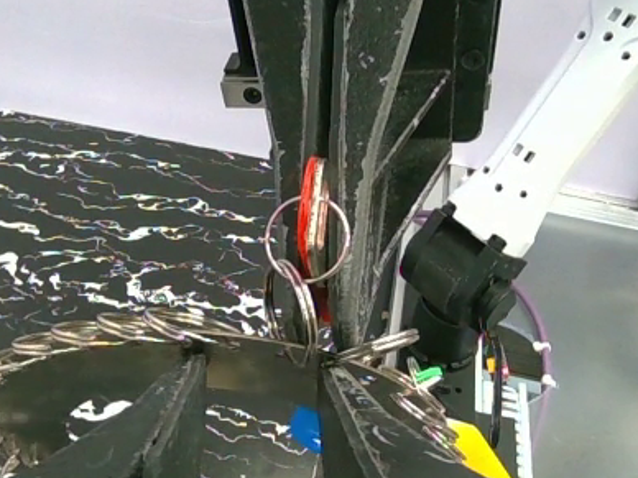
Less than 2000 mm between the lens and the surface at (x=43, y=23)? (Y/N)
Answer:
Y
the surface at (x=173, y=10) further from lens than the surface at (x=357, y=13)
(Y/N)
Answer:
Y
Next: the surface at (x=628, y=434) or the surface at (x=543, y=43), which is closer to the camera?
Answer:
the surface at (x=628, y=434)
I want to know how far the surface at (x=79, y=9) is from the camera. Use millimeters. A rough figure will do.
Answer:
771 mm
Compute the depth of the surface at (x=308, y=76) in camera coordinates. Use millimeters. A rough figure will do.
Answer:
137 mm
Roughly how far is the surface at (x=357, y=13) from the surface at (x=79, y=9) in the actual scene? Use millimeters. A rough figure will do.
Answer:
740 mm
